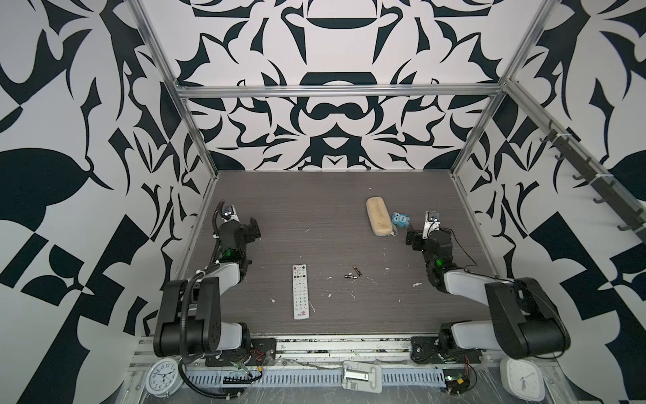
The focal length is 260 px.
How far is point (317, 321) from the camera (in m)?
0.81
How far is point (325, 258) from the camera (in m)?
0.95
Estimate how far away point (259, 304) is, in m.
0.85
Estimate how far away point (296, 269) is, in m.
0.90
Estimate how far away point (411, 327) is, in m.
0.80
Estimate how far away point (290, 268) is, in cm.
90.8
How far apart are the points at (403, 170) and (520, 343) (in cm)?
92.6
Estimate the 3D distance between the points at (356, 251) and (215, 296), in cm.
58.5
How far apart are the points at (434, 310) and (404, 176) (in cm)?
63.6
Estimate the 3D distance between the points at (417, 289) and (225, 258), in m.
0.63
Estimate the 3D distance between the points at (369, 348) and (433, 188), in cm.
76.1
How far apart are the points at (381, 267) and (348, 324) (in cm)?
23.0
